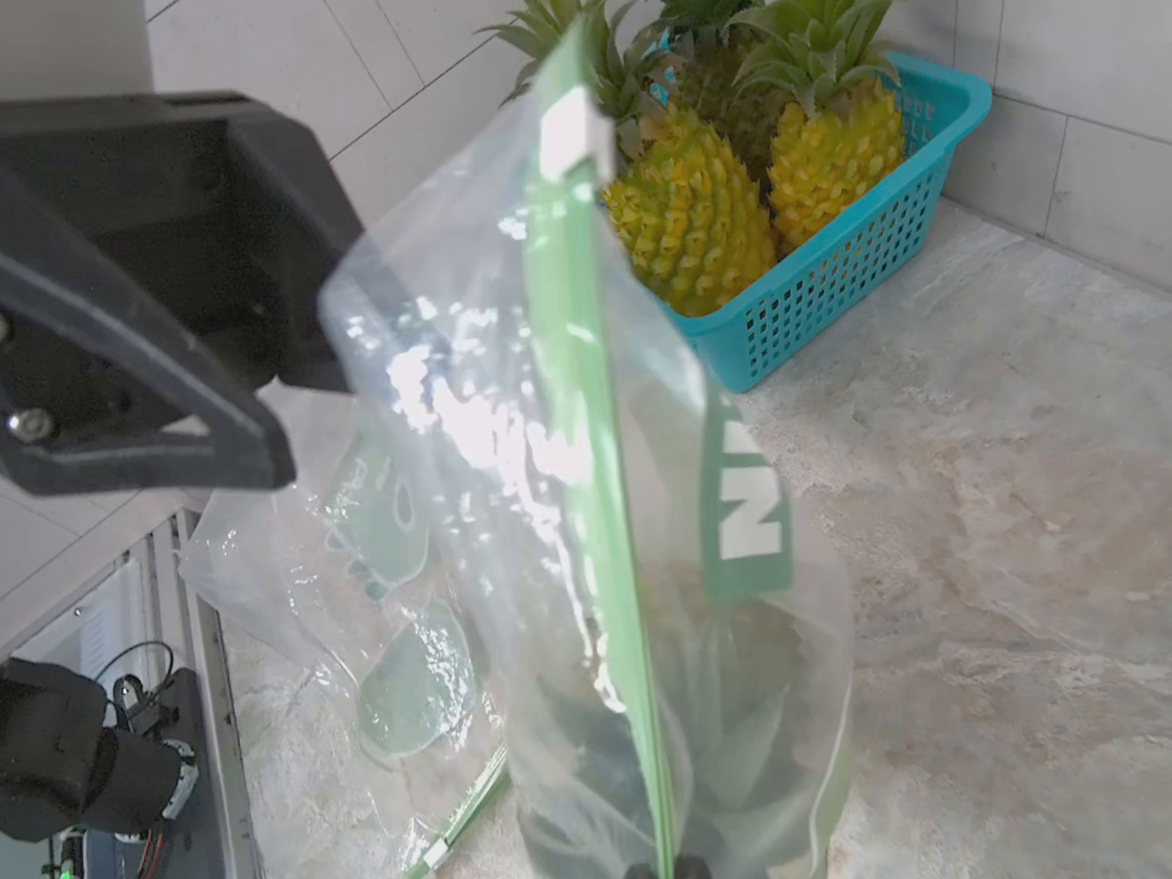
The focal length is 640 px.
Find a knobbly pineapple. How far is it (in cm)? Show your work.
Location: (836, 147)
Endpoints: (749, 85), (883, 83)
Span in pixels = √((883 − 749)² + (85 − 83)²) = 134 px
Physical span ≈ 8.7 cm
Distance = focal length × physical span ÷ span in pixels = 640 × 8.7 ÷ 134 = 41.6 cm
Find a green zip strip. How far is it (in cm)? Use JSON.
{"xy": [437, 849], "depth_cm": 39.5}
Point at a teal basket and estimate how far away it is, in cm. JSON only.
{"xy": [735, 337], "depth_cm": 44.2}
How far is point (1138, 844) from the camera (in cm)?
29.7
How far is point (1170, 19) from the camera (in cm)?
33.3
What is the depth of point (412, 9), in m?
0.558
